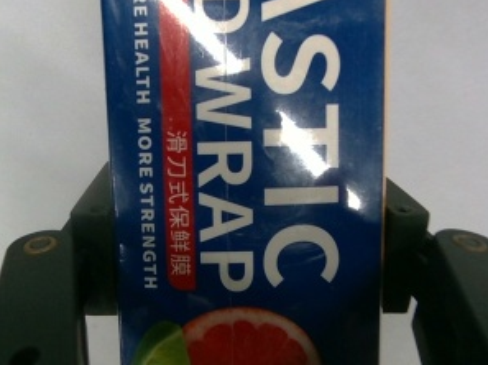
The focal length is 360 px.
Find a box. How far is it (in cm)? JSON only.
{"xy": [245, 50], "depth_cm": 6.7}
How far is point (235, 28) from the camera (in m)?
0.067
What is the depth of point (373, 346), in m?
0.073
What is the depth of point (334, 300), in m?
0.072
